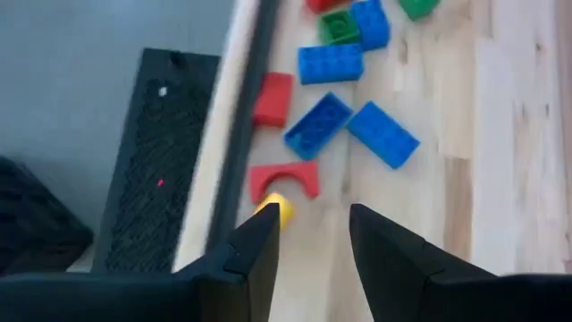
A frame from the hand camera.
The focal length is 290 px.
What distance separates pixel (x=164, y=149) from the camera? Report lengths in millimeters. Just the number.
555
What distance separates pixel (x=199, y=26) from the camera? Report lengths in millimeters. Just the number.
1291
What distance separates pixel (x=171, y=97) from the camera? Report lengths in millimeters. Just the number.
576
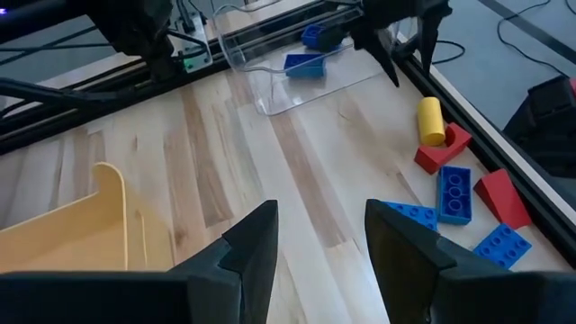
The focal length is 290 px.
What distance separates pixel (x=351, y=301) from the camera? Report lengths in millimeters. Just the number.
307
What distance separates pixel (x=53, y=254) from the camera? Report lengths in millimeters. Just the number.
387
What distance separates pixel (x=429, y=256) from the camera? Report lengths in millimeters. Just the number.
66
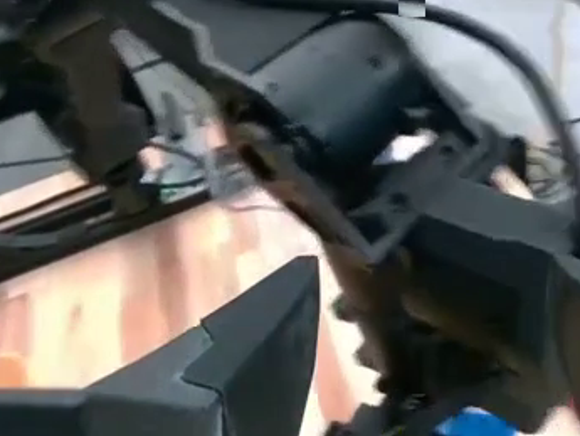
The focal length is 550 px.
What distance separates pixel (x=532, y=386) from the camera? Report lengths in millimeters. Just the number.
195
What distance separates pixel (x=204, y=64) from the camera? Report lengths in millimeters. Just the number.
212
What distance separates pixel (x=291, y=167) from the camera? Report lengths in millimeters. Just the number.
197
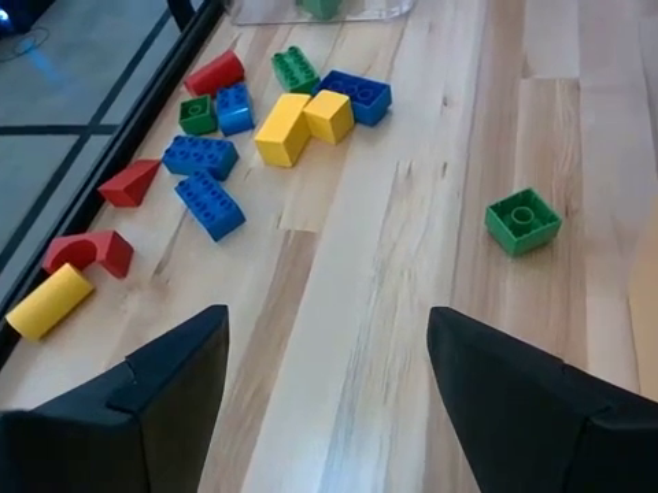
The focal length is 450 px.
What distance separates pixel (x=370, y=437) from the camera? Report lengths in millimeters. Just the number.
252
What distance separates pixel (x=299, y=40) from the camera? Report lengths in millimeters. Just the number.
495
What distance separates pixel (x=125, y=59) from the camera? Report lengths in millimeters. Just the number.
2309
